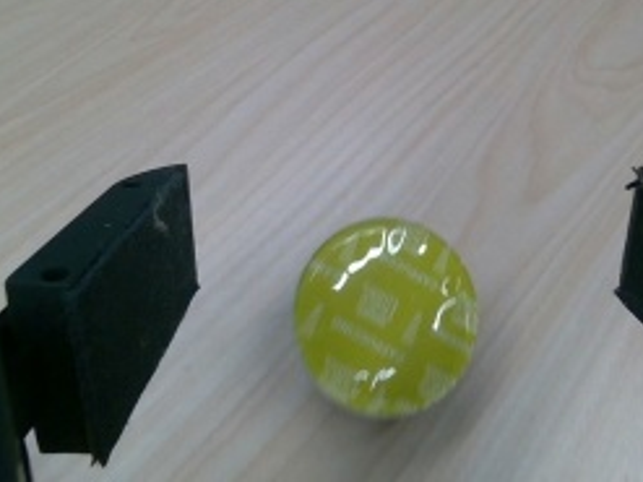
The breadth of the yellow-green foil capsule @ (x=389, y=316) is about 1.9in.
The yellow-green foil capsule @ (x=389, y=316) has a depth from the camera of 5.8in.
